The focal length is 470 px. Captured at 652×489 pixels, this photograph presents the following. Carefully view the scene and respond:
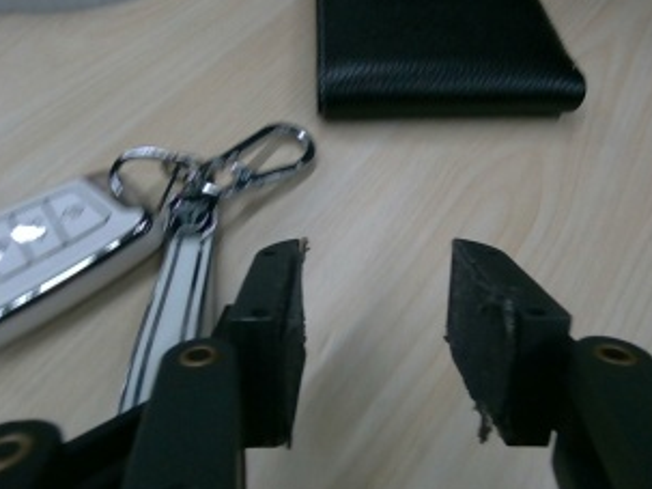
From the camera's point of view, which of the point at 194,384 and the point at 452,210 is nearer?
the point at 194,384

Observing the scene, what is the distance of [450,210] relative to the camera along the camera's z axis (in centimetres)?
15.6

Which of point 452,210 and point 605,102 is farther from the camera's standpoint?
point 605,102

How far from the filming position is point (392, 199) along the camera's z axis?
15.9 centimetres

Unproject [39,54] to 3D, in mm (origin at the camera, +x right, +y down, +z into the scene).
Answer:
(-121, -80, 199)

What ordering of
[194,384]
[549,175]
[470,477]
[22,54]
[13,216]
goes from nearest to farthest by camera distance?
[194,384], [470,477], [13,216], [549,175], [22,54]

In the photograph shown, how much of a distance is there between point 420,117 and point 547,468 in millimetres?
123

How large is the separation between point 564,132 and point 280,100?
10.9 cm

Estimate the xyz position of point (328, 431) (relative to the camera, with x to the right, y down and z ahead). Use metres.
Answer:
(0.001, 0.049, 0.122)

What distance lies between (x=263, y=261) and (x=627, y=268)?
118 millimetres

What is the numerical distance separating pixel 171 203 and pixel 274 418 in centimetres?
9.4

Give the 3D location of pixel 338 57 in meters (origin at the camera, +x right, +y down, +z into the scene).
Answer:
(0.005, -0.069, 0.172)

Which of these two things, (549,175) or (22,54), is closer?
(549,175)

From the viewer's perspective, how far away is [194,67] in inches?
7.60

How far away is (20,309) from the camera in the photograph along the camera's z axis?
126mm

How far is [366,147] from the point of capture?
0.17 metres

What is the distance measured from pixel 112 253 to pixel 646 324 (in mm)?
156

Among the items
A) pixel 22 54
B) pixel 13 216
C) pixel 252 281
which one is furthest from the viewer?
pixel 22 54

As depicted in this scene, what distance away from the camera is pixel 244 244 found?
151mm

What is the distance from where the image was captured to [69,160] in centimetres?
17.0

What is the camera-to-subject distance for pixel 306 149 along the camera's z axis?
0.544 feet

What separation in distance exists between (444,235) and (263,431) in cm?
9.5

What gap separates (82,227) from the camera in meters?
0.14
